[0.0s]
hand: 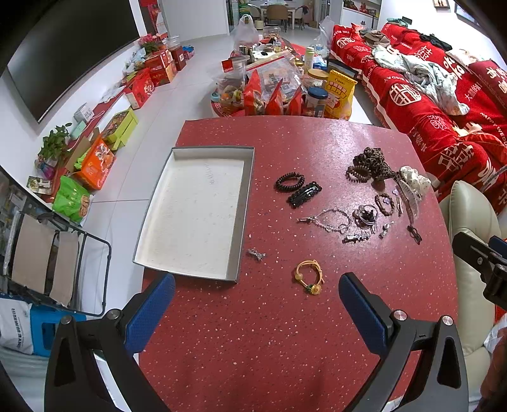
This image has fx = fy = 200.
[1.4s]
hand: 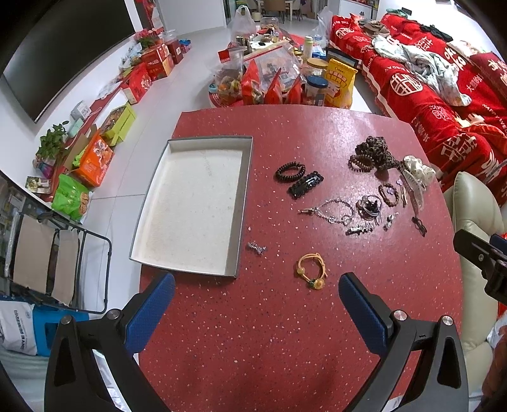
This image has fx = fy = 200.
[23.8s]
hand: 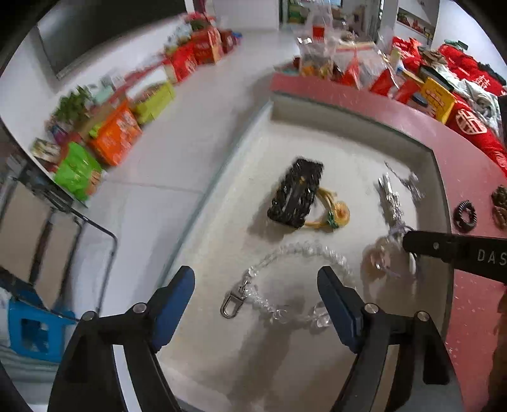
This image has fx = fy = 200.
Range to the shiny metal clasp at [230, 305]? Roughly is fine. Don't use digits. one hundred twenty-six millimetres
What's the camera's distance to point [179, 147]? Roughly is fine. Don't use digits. one thousand two millimetres
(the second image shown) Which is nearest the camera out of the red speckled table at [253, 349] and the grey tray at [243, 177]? the red speckled table
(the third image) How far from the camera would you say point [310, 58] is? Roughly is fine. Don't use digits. five hundred six millimetres
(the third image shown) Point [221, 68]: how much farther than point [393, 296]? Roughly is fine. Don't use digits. one thousand four hundred fifty-four millimetres
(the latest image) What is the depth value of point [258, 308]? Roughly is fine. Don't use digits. one hundred twenty-five millimetres
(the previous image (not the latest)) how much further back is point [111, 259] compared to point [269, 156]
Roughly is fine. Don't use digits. four hundred ninety-one millimetres
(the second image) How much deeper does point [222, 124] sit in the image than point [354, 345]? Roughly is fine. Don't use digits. two hundred eighteen millimetres
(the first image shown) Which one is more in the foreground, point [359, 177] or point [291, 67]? point [359, 177]
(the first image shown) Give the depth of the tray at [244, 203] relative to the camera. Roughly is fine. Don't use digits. three hundred ninety-five millimetres
